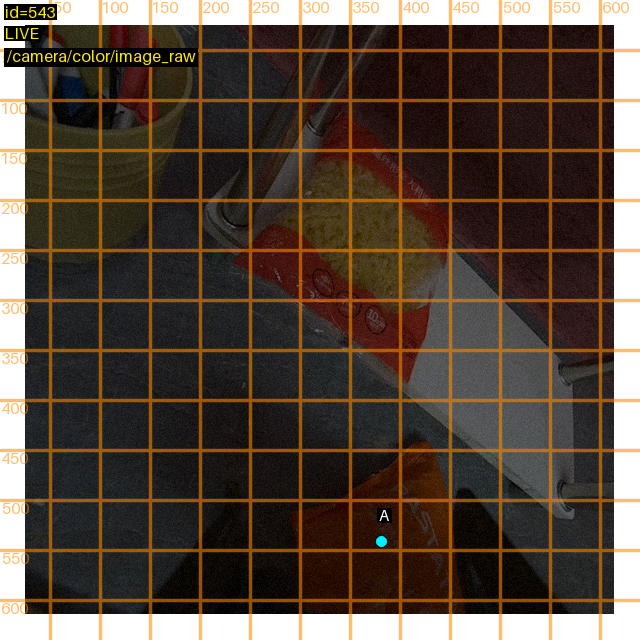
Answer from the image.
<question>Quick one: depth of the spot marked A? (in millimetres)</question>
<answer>~272 millimetres</answer>
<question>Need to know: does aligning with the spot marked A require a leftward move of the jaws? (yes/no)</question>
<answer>no</answer>
